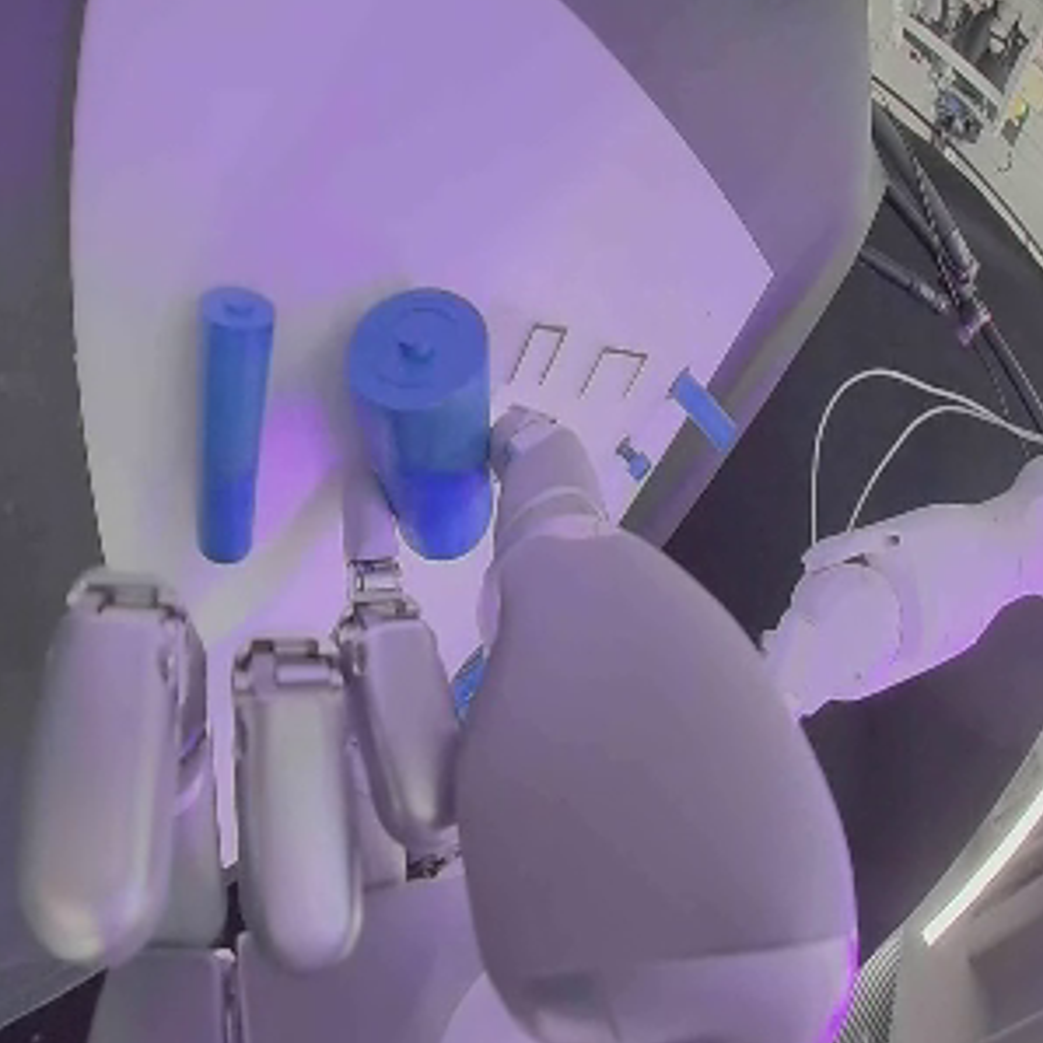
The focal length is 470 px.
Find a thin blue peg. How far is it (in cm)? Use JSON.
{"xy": [229, 418], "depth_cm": 8.0}
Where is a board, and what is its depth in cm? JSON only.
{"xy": [355, 71], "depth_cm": 6.5}
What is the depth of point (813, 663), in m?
0.312
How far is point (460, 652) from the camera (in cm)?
32.5
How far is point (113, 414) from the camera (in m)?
0.075
